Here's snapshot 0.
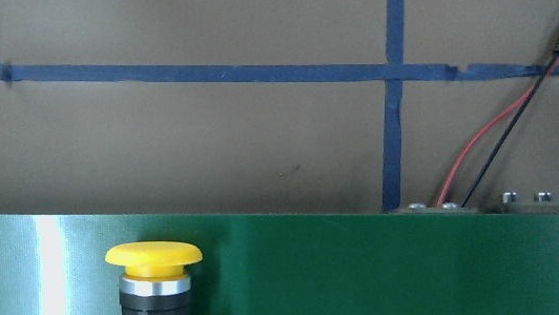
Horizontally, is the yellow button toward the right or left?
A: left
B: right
A

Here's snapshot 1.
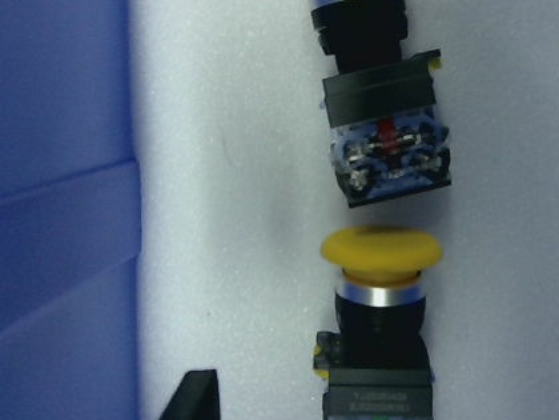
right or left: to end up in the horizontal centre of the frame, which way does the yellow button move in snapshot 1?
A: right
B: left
B

